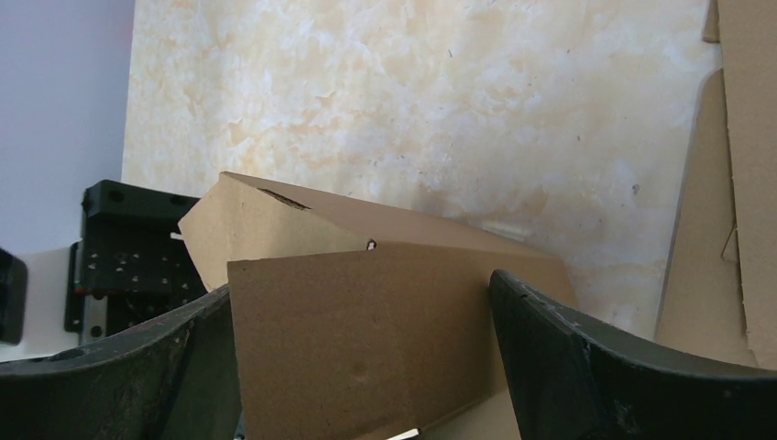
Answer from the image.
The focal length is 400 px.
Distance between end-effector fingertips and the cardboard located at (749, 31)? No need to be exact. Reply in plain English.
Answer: The Euclidean distance from the gripper fingertips to the cardboard located at (749, 31) is 8in.
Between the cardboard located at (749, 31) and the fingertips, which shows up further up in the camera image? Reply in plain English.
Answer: In the camera image, the cardboard located at (749, 31) appears further up.
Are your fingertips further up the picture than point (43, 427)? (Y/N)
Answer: Y.
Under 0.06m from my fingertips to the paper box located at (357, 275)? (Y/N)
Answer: Y.
